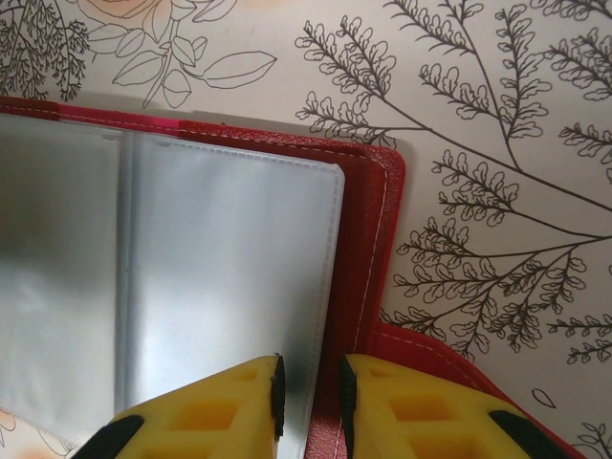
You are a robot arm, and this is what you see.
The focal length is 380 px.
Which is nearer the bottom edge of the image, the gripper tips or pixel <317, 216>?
the gripper tips

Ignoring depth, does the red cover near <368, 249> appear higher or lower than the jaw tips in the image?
higher

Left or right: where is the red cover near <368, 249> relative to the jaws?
right

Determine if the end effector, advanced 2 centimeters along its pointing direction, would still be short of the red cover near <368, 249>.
nope

